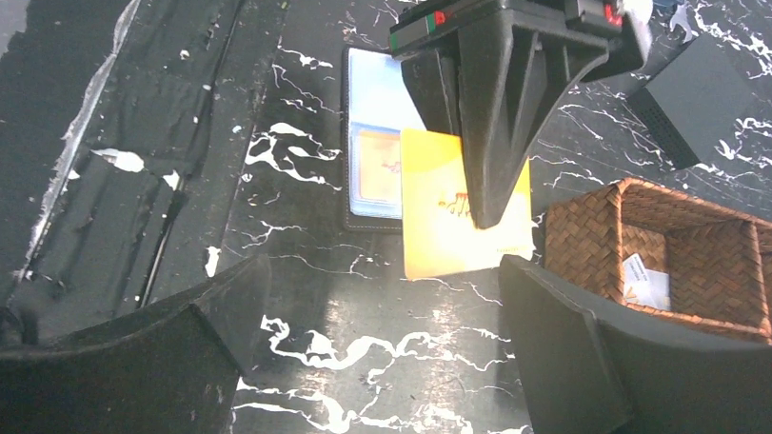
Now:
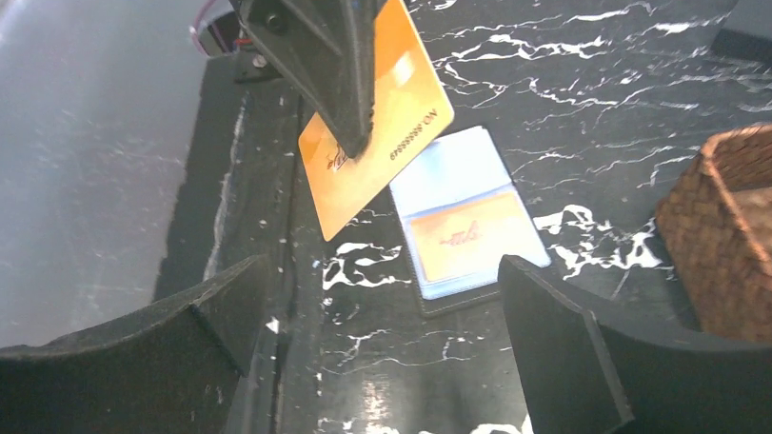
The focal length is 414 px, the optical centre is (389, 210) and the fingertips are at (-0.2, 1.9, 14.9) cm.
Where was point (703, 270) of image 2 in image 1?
[569, 268]
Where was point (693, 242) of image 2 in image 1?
[572, 246]
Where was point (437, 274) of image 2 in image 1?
[371, 194]
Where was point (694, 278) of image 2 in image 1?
[557, 270]
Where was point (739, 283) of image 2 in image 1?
[594, 288]
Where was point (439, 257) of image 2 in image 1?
[377, 178]
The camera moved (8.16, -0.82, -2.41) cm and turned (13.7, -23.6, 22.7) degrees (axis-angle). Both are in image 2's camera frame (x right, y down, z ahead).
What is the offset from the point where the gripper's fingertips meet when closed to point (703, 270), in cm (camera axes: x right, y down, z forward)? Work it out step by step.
Match in image 1: (569, 268)
Lens distortion: small
With the camera's turn undone = (569, 268) rotated by (-13.7, 23.6, -22.7) degrees = (888, 262)
Shift in x = 888 − 703 = 185 px
Pixels from centre = 888 − 389 = 499 px
Depth = (focal length × move right − pixels from centre × move ahead) ÷ shift = (414 × 8.16 − 499 × (-2.41)) ÷ 185 = (3378.24 − (-1202.59)) ÷ 185 = 4580.83 ÷ 185 = 24.8 cm
Right of the camera ≈ 19.1 cm
Down from the camera ≈ 3.6 cm
From the fingertips = (right, down, depth) − fingertips = (19.1, 3.6, 24.8) − (-0.2, 1.9, 14.9) = (19.3, 1.7, 9.9) cm
Between the fingers? no
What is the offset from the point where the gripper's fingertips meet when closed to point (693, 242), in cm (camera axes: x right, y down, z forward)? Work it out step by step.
Match in image 1: (572, 246)
Lens distortion: small
With the camera's turn undone = (572, 246) rotated by (-13.7, 23.6, -22.7) degrees = (872, 232)
Shift in x = 872 − 693 = 179 px
Pixels from centre = 872 − 389 = 483 px
Depth = (focal length × move right − pixels from centre × move ahead) ÷ shift = (414 × 8.16 − 483 × (-2.41)) ÷ 179 = (3378.24 − (-1164.03)) ÷ 179 = 4542.27 ÷ 179 = 25.4 cm
Right of the camera ≈ 18.9 cm
Down from the camera ≈ 2.0 cm
From the fingertips = (right, down, depth) − fingertips = (18.9, 2.0, 25.4) − (-0.2, 1.9, 14.9) = (19.1, 0.1, 10.5) cm
Between the fingers? no
